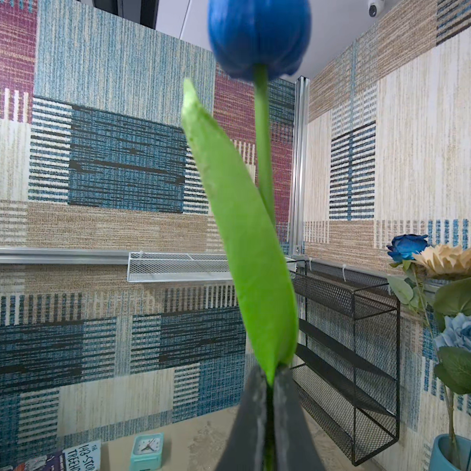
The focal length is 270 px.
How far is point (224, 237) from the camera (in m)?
0.09
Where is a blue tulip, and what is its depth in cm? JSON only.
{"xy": [260, 36], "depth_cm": 8.5}
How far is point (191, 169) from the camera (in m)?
0.74
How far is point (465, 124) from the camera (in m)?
0.45
